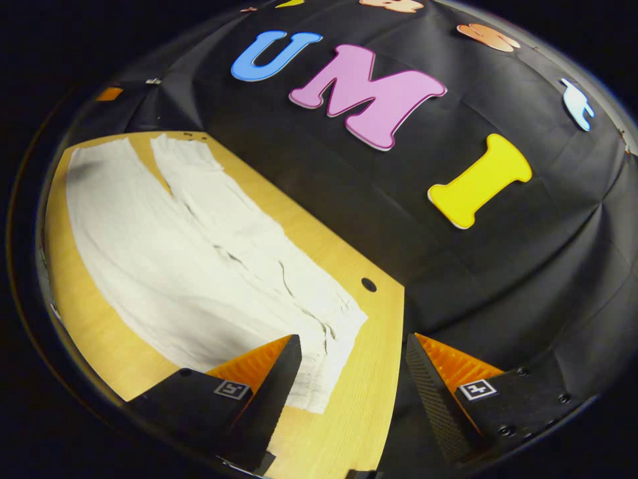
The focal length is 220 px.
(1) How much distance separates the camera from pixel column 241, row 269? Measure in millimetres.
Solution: approx. 353 millimeters
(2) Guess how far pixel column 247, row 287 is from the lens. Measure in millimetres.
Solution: approx. 328 millimeters
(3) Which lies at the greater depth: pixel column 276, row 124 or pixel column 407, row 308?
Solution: pixel column 407, row 308
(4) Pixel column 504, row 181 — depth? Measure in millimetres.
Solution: approx. 385 millimeters
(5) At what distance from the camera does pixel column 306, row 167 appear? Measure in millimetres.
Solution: approx. 617 millimeters
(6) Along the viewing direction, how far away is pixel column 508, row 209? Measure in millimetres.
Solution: approx. 411 millimeters
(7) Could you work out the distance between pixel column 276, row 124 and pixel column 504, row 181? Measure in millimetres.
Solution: approx. 699 millimeters
